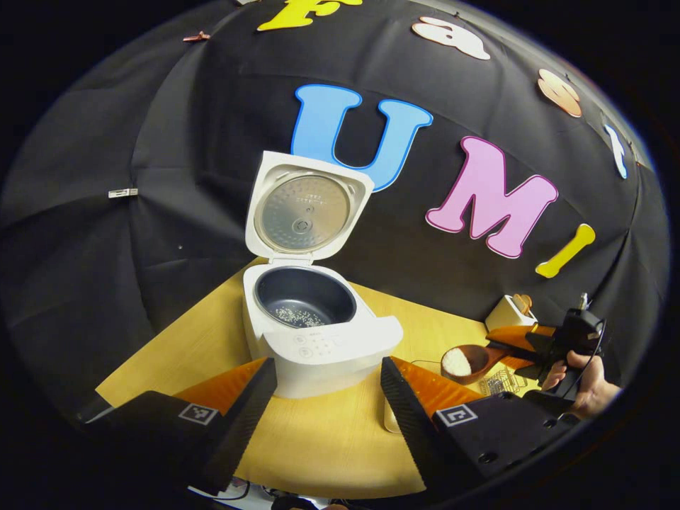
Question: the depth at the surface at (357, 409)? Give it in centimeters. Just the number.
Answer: 33.8

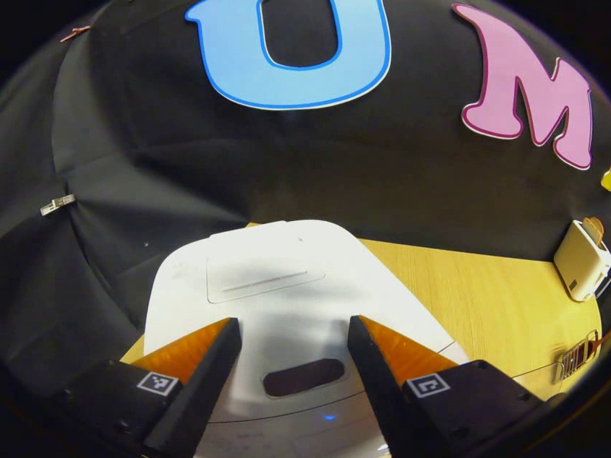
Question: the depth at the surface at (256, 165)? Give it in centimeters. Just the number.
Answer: 43.0

